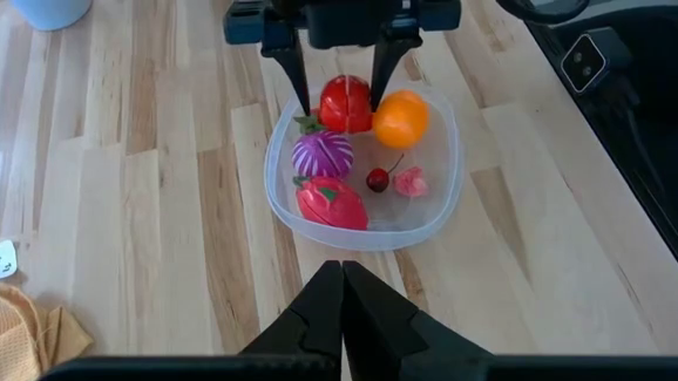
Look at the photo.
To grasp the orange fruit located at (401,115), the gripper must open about 5.0 centimetres.
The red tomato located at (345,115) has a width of 4.7 centimetres.
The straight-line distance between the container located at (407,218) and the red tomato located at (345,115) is 11.3 centimetres.
